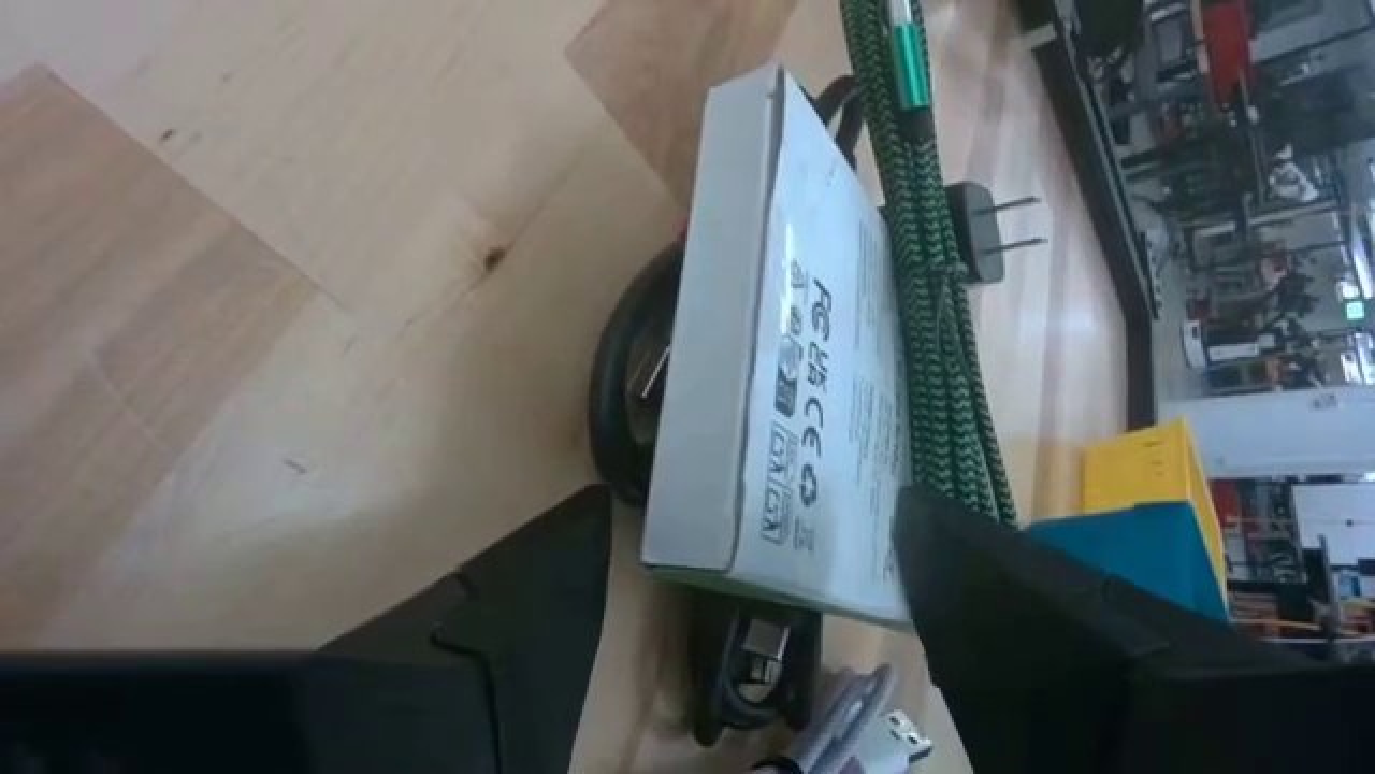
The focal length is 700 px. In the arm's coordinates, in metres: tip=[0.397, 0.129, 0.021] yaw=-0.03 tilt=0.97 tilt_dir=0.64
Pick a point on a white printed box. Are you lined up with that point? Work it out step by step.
White printed box: at (785, 366)
Where the gripper would land, going straight down: (756, 510)
Gap right in the picture ≈ -0.005 m, ignoring height (the point only appears right of the landing spot because of the viewpoint)
Gap up in the picture ≈ 0.021 m
Picture right, in the arm's axes = (cos(yaw), sin(yaw)) = (cos(-0.03), sin(-0.03)) = (1.000, -0.030)
Picture up, in the arm's axes = (-sin(yaw), cos(yaw)) = (0.030, 1.000)
Move = gap right × picture right + gap up × picture up = -0.005 × (1.000, -0.030) + 0.021 × (0.030, 1.000) = (-0.004, 0.021) m
New position = tip + move = (0.397, 0.129) + (-0.004, 0.021) = (0.393, 0.150) m
Distance to move = √((-0.004)² + 0.021²) = 0.021 m
Lined up (within 0.02 m)? 0.021 ≥ 0.02, so no
